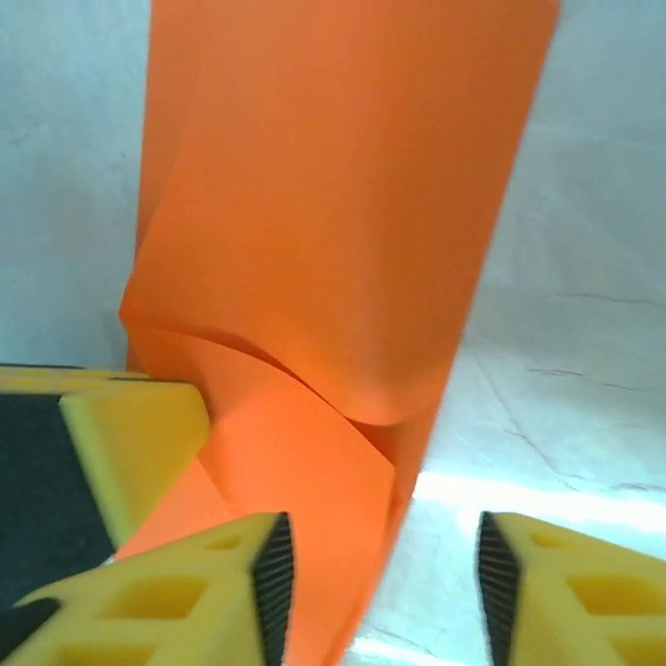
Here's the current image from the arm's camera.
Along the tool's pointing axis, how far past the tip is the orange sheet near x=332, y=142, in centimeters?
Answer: 6.3 centimeters
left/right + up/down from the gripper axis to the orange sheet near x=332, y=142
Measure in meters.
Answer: Left 0.012 meters, up 0.057 meters
